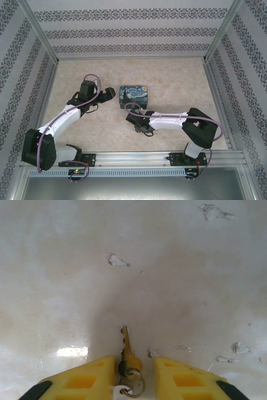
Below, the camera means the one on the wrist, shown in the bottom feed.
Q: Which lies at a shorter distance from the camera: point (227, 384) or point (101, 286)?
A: point (227, 384)
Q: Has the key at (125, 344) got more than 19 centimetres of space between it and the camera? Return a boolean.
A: false
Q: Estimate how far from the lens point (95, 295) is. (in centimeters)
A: 8.7
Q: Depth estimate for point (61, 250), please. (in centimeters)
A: 8.4
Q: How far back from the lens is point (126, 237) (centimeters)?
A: 8.1
